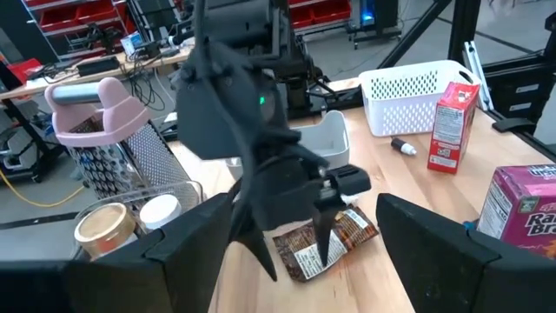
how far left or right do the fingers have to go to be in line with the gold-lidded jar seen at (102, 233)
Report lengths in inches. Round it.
left by 8 in

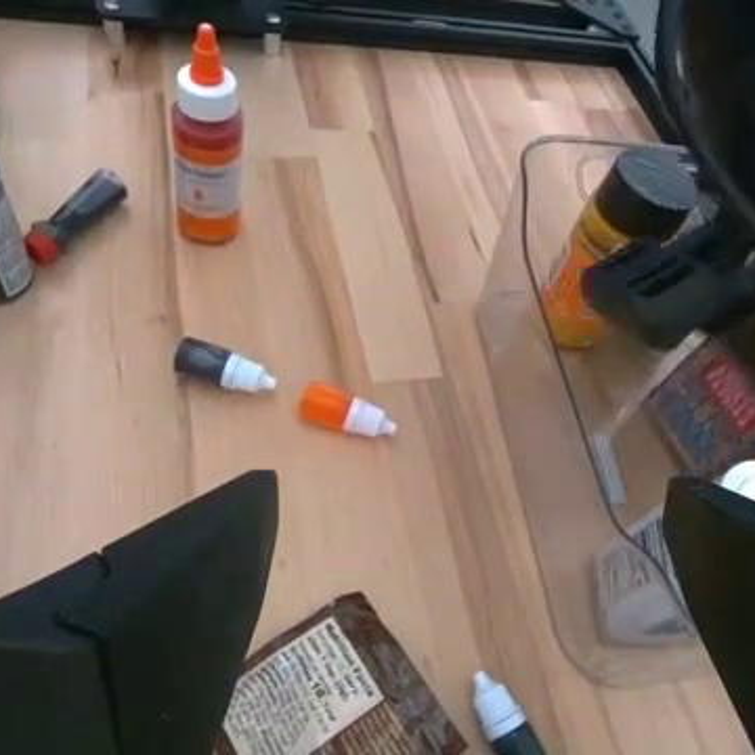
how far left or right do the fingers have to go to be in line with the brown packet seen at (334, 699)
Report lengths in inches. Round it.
left by 2 in

